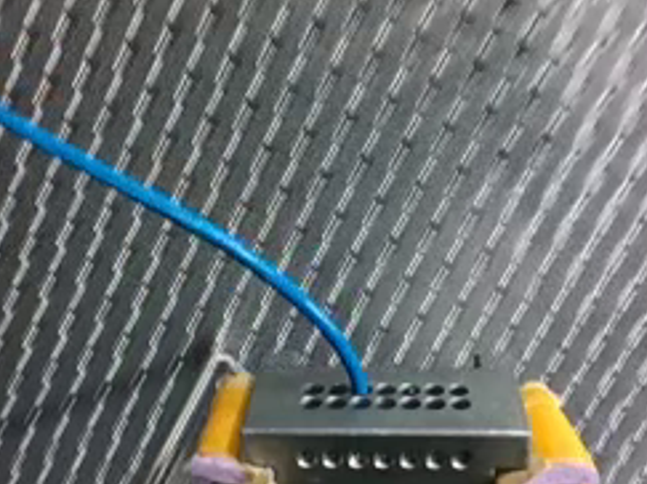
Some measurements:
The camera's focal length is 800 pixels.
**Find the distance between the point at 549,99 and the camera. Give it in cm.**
About 35.2 cm

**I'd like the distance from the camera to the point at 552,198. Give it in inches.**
About 14.3 in

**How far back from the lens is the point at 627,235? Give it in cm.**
About 36.6 cm

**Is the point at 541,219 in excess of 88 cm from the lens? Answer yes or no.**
No

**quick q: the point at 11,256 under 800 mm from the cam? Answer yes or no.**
Yes

